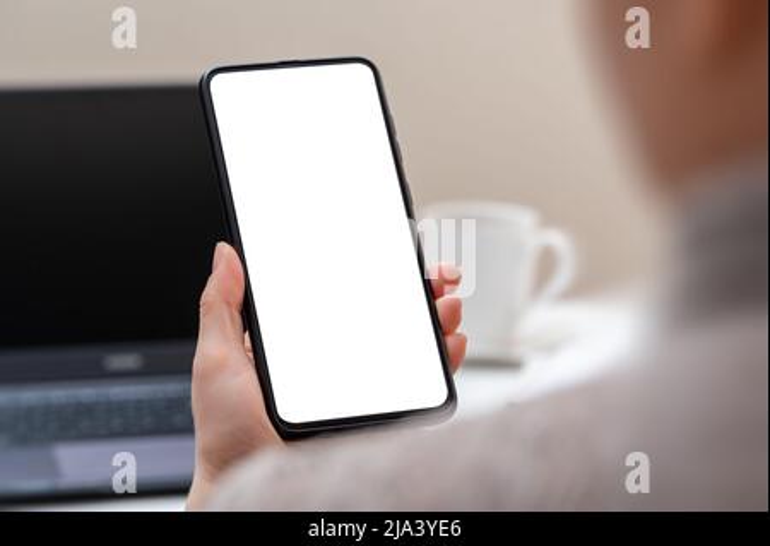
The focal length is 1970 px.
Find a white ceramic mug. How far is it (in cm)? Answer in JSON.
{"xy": [497, 266], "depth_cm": 116.5}
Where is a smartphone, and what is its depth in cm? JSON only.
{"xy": [327, 247], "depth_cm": 85.5}
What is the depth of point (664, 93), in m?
0.610
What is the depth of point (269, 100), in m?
0.868
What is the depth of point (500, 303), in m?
1.177
